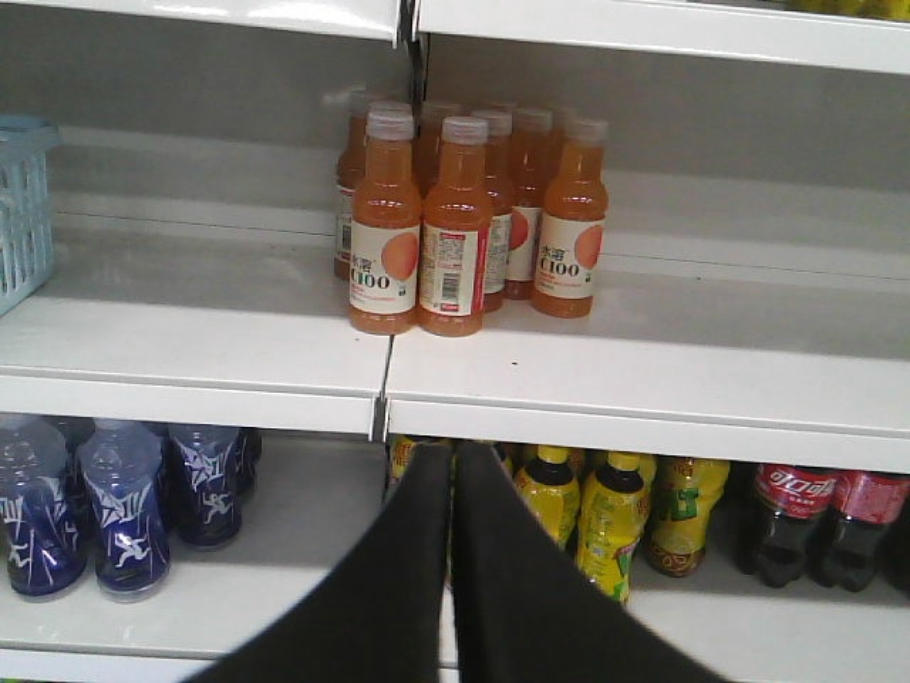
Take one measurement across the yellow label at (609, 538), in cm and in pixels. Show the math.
Actual size ≈ 5.4 cm
Endpoints: (578, 531), (634, 544)
Apparent size = √((634 - 578)² + (544 - 531)²) = 57 px
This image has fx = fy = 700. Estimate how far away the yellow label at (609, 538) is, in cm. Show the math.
Depth = focal length × actual size / apparent size = 700 × 5.4 / 57 = 66.3 cm
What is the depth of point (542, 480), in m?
0.68
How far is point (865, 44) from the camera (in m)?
0.44
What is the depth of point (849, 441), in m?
0.58
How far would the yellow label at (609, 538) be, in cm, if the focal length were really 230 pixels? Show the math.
Depth = focal length × actual size / apparent size = 230 × 5.4 / 57 = 21.8 cm
